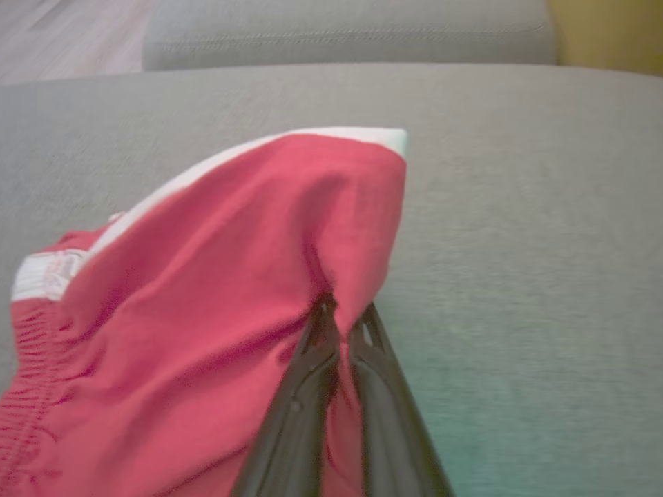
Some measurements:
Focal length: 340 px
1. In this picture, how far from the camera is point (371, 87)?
Approximately 27.0 cm.
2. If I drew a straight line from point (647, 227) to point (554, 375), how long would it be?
Approximately 10.9 cm.
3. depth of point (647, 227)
Approximately 17.7 cm.
